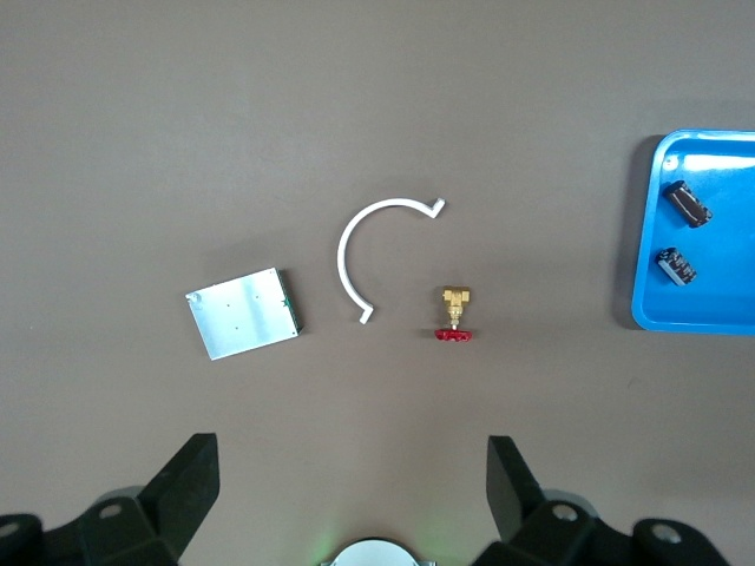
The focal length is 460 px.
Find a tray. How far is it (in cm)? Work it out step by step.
Pixel: (714, 162)
Opposite edges: (693, 130), (693, 331)
Span in the image = 331 - 130 = 201 px
Physical span ≈ 26.4 cm
Depth = focal length * physical span / span in the image = 460 * 26.4 / 201 = 60.4 cm
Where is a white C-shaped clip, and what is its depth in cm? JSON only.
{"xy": [409, 203], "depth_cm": 60.1}
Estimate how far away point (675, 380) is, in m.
0.662
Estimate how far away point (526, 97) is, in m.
0.593
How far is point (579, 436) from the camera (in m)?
0.682
